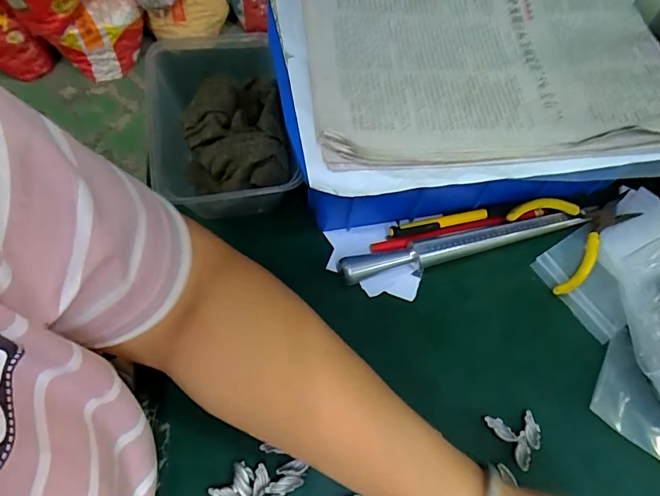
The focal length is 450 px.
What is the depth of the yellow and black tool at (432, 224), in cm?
37.4
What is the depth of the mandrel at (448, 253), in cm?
36.7
